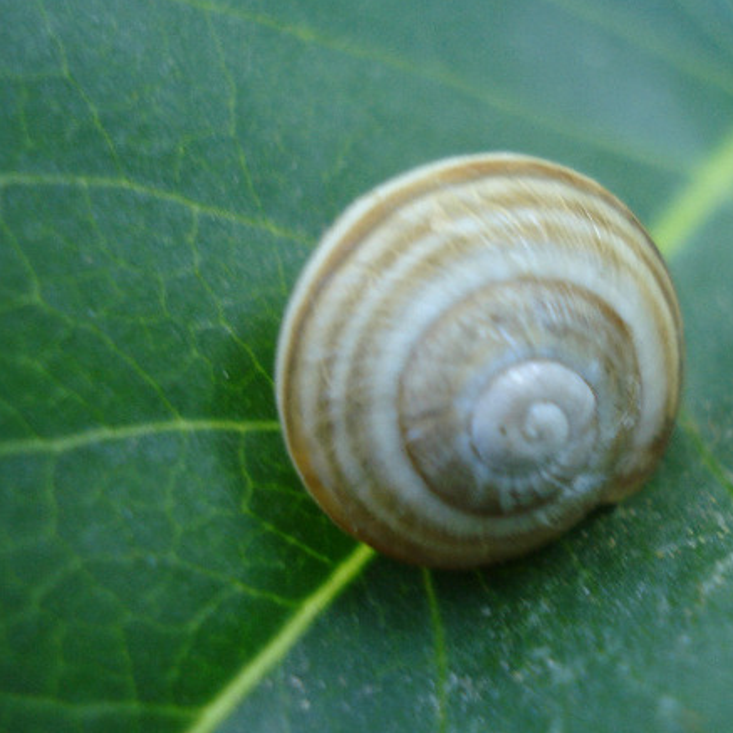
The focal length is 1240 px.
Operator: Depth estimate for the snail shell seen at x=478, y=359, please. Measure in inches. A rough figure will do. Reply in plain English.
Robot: The camera is separated from the snail shell seen at x=478, y=359 by 2 in.
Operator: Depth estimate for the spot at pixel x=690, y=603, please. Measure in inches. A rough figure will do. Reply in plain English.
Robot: The camera is separated from the spot at pixel x=690, y=603 by 2 in.
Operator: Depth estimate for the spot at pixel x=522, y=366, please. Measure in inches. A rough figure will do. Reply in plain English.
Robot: The camera is separated from the spot at pixel x=522, y=366 by 2 in.
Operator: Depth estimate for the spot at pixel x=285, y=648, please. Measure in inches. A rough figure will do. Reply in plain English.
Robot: The camera is separated from the spot at pixel x=285, y=648 by 2 in.
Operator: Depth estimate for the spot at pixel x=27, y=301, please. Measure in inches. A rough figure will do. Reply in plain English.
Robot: The camera is separated from the spot at pixel x=27, y=301 by 2 in.
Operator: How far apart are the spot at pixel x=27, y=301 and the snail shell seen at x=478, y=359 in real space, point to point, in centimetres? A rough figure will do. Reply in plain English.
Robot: The distance of the spot at pixel x=27, y=301 from the snail shell seen at x=478, y=359 is about 2 cm.
